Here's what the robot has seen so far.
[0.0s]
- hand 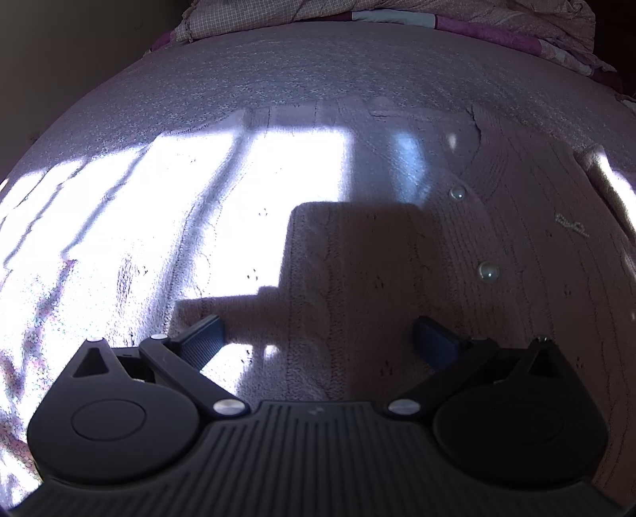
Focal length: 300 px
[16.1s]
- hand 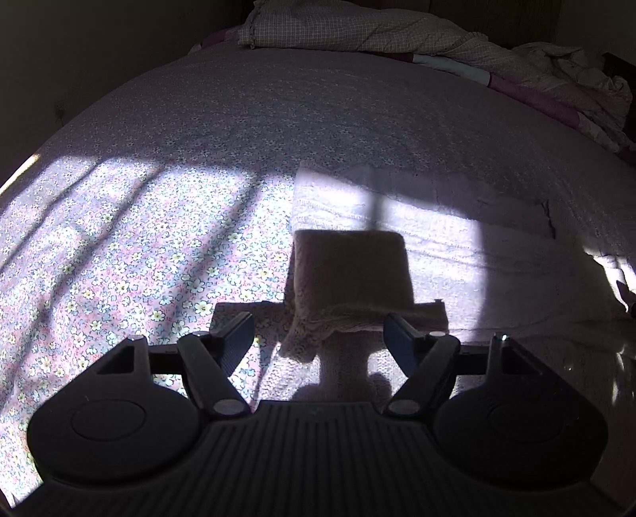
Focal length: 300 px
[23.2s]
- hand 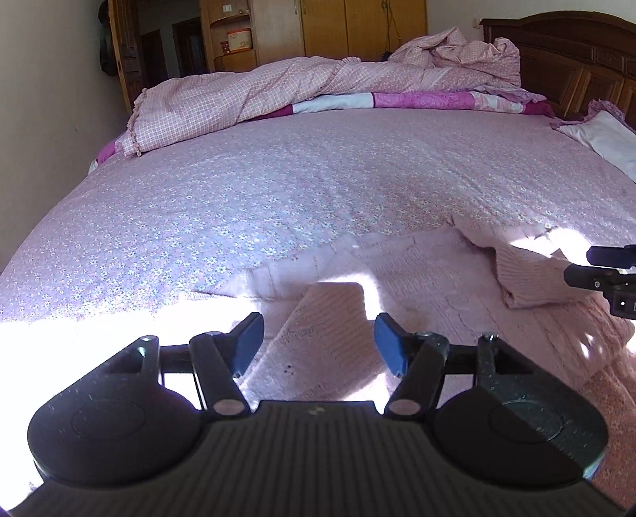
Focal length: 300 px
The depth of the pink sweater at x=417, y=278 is 28.8 cm.
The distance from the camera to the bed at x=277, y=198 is 45.2 cm.
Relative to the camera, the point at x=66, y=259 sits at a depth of 37.1 cm.
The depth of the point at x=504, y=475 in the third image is 3.4 cm.
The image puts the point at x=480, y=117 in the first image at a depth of 29.1 cm.
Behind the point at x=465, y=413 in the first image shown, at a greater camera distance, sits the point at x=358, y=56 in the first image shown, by 40.6 cm.
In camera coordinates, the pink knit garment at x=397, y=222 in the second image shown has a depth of 26.5 cm.
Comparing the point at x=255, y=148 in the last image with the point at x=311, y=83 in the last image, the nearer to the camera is the point at x=255, y=148 in the last image.
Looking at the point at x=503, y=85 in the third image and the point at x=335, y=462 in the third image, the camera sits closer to the point at x=335, y=462 in the third image.
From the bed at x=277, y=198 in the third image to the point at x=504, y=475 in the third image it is 44.5 cm.
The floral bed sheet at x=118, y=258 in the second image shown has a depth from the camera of 21.4 cm.
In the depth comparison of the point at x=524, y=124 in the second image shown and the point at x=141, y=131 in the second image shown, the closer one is the point at x=141, y=131 in the second image shown.
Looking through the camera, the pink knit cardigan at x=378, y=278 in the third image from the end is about 17.3 cm away.
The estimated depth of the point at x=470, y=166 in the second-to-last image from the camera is 37.0 cm.
